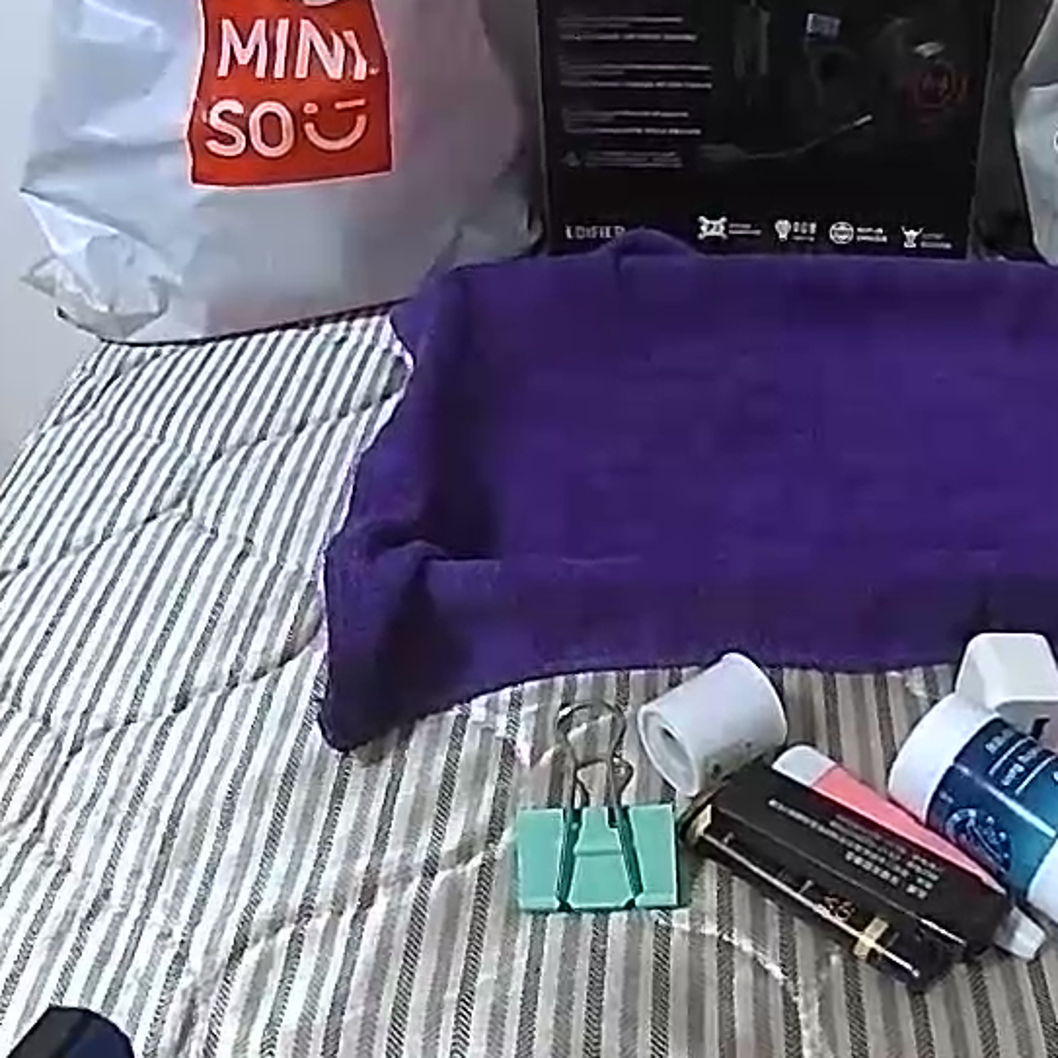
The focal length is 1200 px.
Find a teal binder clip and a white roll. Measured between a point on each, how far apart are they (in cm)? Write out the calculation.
Teal binder clip: at (601, 850), depth ≈ 30.3 cm
White roll: at (719, 717), depth ≈ 31.8 cm
Difference in the image plane ≈ 4.6 cm
Depth difference = 31.8 − 30.3 = 1.5 cm
Total distance = √(difference in the image plane² + depth difference²) = √(4.6² + 1.5²) = 4.8 cm
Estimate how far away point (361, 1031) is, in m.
0.278
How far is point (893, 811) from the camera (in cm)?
31.0
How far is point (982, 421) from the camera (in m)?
0.451
